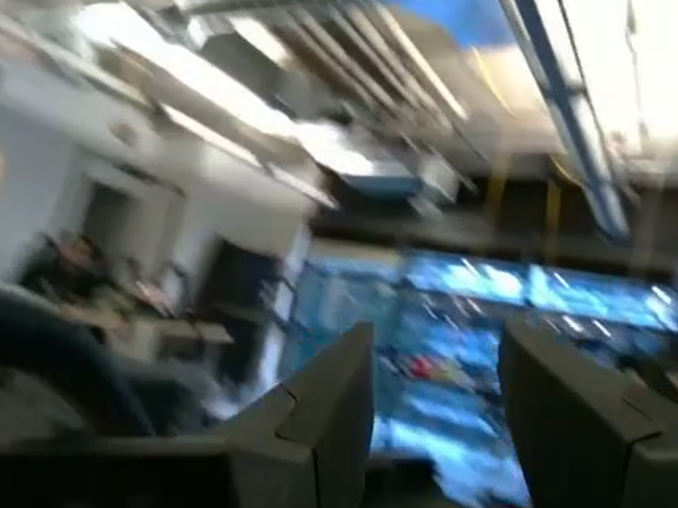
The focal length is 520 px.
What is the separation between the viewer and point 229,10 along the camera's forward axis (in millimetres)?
2826

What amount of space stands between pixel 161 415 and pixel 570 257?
342.7 cm

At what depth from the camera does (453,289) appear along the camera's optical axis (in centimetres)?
484.9

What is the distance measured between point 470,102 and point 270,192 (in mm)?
2518

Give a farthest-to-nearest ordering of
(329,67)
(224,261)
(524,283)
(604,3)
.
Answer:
(224,261) → (524,283) → (329,67) → (604,3)

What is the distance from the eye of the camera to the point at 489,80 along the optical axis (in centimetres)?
342.6

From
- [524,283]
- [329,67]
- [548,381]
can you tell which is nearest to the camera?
[548,381]

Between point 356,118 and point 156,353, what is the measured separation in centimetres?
241.2

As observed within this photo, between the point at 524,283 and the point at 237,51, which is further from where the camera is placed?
the point at 524,283

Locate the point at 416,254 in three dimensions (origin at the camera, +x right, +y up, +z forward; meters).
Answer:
(0.797, -0.008, 5.166)

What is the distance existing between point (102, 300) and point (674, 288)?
4.215m

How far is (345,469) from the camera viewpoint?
72 millimetres

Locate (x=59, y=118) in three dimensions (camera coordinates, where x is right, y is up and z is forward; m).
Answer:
(-2.453, 1.202, 4.810)

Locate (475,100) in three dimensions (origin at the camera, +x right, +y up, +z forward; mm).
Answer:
(1011, 1130, 3706)

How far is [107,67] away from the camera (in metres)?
4.242

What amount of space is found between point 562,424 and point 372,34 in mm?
3434

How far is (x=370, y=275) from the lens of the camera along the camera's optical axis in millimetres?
5368

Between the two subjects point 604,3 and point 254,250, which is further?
point 254,250

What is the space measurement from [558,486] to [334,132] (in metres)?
4.374

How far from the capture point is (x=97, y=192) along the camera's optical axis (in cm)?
471.1

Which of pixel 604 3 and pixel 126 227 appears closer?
pixel 604 3

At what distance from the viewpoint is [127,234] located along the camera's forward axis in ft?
15.471

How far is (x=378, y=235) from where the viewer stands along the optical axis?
5.468 metres
